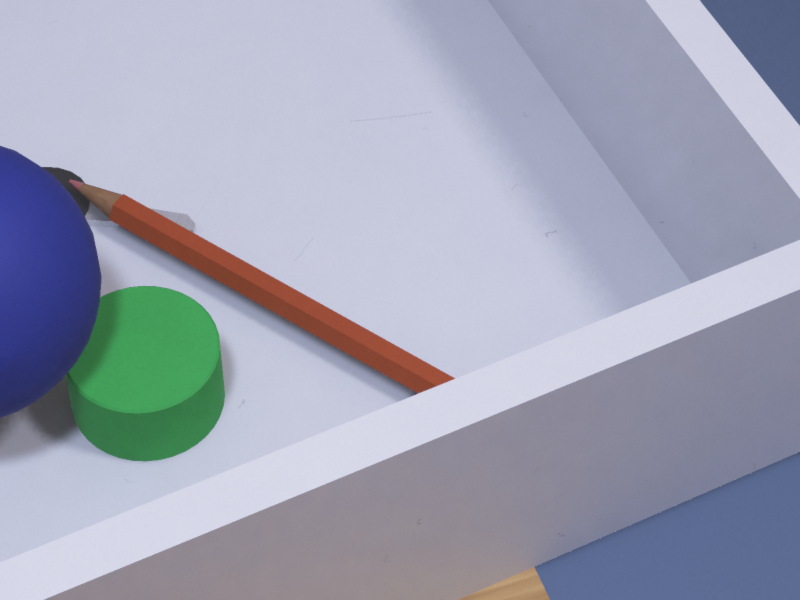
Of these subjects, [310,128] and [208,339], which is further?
[310,128]

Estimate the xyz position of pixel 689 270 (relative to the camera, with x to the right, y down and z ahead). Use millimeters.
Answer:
(77, -8, 598)

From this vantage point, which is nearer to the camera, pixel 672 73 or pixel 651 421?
pixel 651 421

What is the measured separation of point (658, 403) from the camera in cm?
51.8

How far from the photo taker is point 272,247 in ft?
1.990

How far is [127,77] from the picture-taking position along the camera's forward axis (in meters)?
0.644

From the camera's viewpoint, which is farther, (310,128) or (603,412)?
(310,128)

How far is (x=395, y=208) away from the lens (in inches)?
24.21

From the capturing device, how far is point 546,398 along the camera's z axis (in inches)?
19.38

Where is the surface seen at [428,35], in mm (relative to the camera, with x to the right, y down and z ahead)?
(8, -77, 654)

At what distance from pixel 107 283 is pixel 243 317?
0.038 m

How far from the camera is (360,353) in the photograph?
0.575 meters

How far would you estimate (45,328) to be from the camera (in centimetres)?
51.8

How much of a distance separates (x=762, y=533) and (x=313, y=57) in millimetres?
194

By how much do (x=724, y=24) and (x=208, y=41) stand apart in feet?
0.496

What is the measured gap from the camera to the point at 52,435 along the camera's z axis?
1.869ft

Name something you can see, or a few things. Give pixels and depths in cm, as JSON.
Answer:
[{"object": "cylinder", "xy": [148, 375], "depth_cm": 55.4}]

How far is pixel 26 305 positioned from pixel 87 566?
7.5 cm
